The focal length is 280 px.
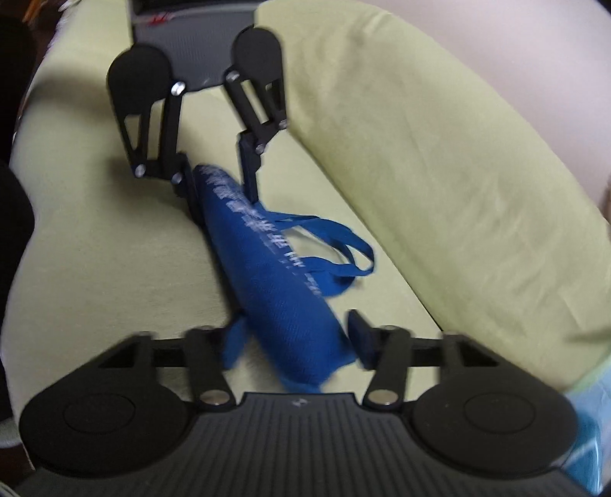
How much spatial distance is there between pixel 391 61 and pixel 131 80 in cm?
69.2

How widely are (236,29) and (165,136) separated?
95mm

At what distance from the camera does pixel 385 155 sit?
62.9 centimetres

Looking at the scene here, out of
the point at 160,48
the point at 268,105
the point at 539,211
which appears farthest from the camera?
the point at 539,211

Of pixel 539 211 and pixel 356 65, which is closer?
pixel 539 211

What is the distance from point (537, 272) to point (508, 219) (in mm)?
126

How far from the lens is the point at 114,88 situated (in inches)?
5.42

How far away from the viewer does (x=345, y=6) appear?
2.238 feet

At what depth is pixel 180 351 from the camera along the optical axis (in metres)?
0.080

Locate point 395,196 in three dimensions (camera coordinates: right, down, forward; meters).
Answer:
(0.202, -0.115, 0.612)

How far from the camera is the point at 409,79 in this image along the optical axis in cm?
59.0

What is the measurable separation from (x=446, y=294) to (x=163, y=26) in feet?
2.013

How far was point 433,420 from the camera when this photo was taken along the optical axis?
0.156 ft

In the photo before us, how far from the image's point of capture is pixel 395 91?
0.613 meters

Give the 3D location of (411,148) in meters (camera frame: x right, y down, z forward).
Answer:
(0.244, -0.228, 0.597)

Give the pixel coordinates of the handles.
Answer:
(339,245)

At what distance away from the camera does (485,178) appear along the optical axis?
506 millimetres

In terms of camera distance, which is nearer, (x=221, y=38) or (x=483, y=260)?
(x=221, y=38)
